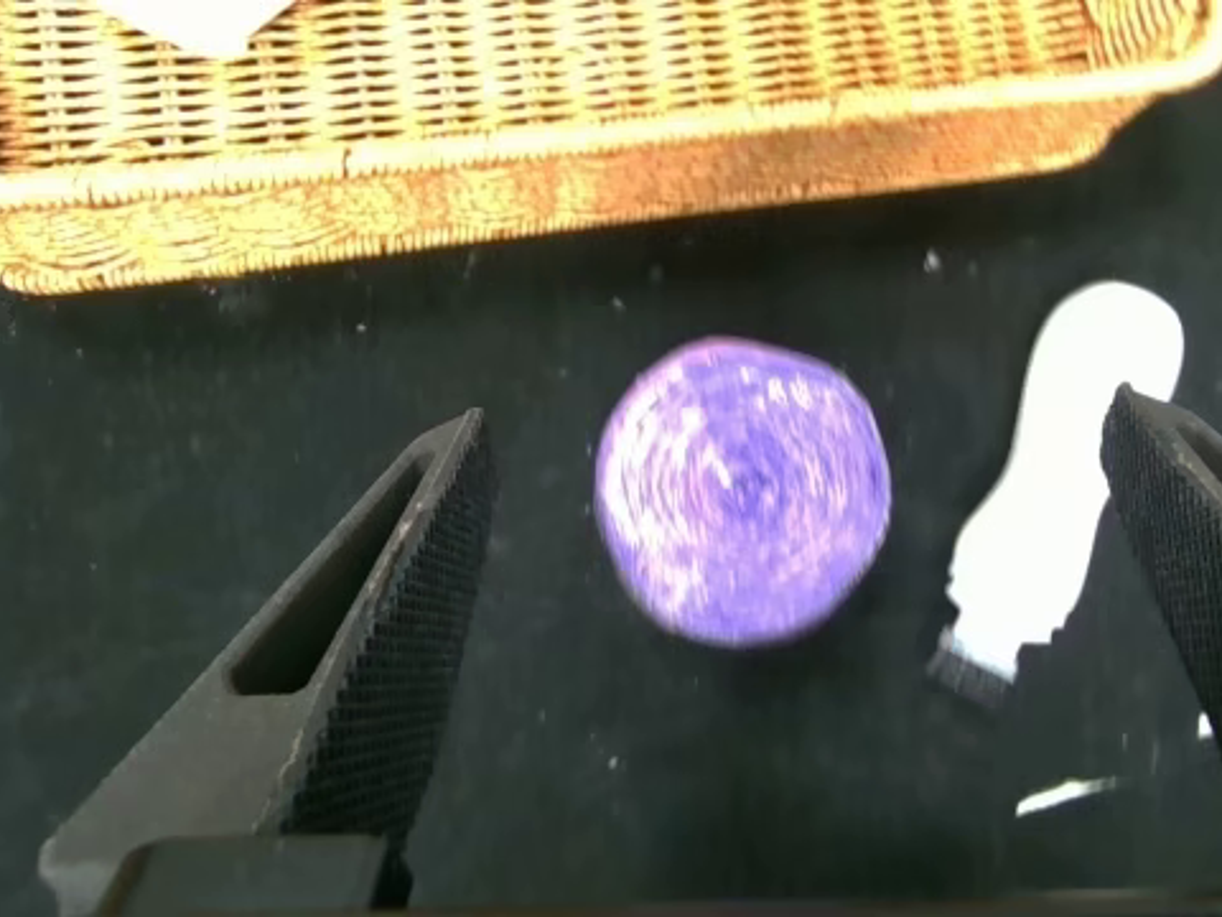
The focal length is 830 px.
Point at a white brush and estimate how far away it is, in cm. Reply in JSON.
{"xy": [1113, 332], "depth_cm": 28.0}
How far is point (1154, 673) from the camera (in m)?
0.294
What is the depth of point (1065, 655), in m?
0.289
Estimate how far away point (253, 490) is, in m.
0.258
